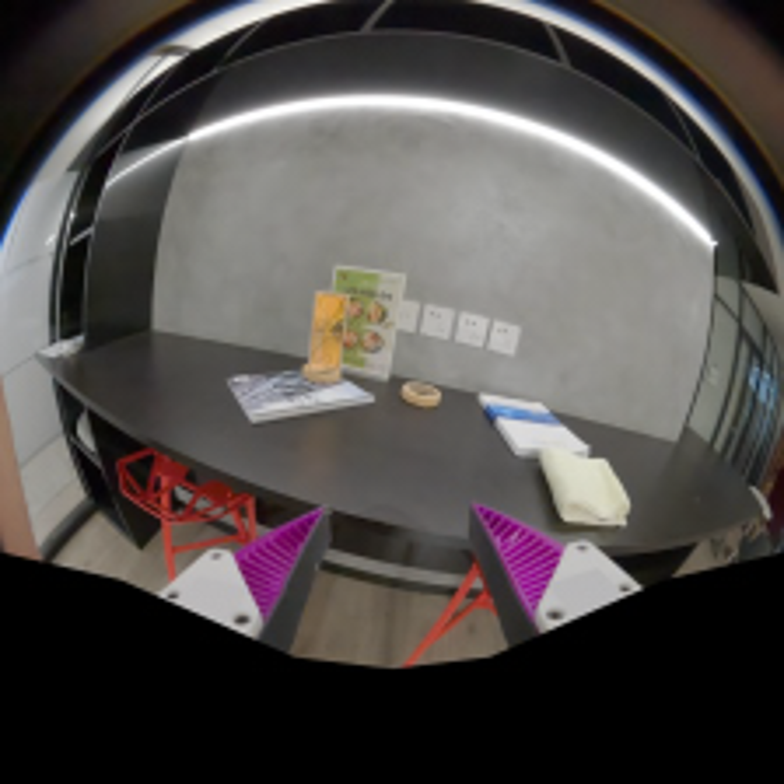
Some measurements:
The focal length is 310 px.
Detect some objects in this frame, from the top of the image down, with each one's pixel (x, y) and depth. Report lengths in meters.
1. green menu board: [376, 295], 0.823 m
2. white wall socket: [407, 316], 0.879 m
3. white wall socket: [435, 320], 0.870 m
4. white wall socket: [470, 327], 0.861 m
5. white wall socket: [502, 337], 0.856 m
6. round wooden ashtray: [323, 376], 0.750 m
7. round wooden ashtray: [418, 393], 0.810 m
8. magazine: [264, 397], 0.635 m
9. blue and white book: [526, 428], 0.684 m
10. pale yellow cloth: [579, 488], 0.423 m

